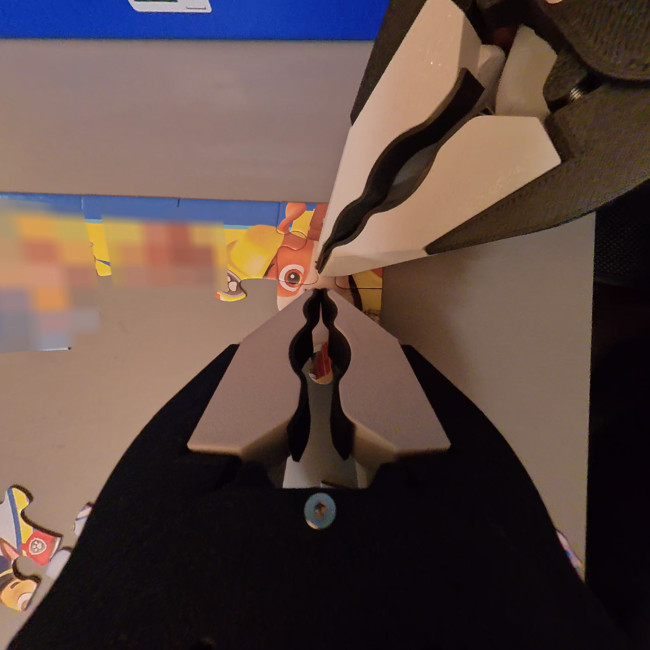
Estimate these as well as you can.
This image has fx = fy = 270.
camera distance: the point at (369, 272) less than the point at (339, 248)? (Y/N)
N
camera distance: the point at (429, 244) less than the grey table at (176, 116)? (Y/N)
Y
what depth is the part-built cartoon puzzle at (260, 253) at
15 centimeters
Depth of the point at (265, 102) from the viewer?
16 centimeters
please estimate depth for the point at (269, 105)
16 centimeters
